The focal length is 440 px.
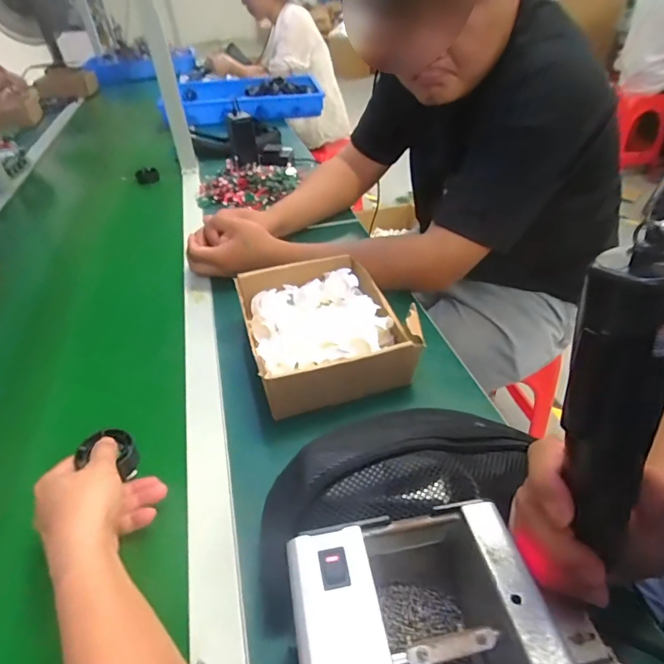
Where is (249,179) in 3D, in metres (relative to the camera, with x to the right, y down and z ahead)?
(-0.172, -0.320, 0.929)

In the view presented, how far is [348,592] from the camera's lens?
222 millimetres

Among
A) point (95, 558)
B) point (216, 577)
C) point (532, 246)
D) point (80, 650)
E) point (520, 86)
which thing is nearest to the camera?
point (80, 650)

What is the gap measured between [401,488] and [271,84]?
4.870 ft

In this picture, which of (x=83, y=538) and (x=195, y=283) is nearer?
(x=83, y=538)

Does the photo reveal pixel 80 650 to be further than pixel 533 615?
Yes

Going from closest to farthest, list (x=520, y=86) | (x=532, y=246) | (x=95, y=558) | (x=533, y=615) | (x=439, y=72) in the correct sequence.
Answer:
(x=533, y=615) → (x=95, y=558) → (x=439, y=72) → (x=520, y=86) → (x=532, y=246)

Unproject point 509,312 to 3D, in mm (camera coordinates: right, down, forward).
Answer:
(327, -37, 816)

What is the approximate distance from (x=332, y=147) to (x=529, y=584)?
1.98m

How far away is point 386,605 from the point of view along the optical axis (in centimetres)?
27.3

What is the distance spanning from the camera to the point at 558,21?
56.7 centimetres

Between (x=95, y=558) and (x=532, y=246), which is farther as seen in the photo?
(x=532, y=246)

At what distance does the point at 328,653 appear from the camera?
20.4 cm

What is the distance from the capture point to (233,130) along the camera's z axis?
1.00m

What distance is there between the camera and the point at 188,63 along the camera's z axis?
2.19 m

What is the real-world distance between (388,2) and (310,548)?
0.59 m

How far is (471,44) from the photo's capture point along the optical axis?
0.54m

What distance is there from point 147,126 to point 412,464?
1565mm

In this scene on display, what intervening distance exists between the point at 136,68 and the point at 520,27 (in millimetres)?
2089

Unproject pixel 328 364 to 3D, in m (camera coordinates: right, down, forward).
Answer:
(-0.003, 0.035, 0.466)

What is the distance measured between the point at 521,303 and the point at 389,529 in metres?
0.67

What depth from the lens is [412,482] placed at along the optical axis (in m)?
0.38

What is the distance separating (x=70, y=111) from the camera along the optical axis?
1.73 metres
